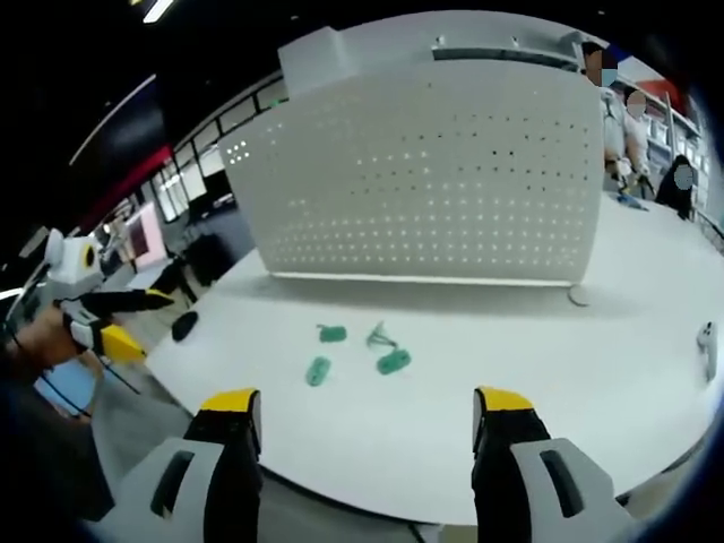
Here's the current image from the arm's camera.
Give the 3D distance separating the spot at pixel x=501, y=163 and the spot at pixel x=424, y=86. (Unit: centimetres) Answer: 15.3
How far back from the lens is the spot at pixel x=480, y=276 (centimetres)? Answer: 39.5
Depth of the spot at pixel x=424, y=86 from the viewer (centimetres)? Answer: 24.2
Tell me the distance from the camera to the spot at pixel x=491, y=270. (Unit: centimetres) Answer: 38.0
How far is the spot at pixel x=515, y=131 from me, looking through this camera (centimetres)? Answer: 23.5
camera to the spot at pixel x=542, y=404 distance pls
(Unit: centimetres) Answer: 19.6
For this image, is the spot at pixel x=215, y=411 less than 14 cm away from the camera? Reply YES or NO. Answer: YES
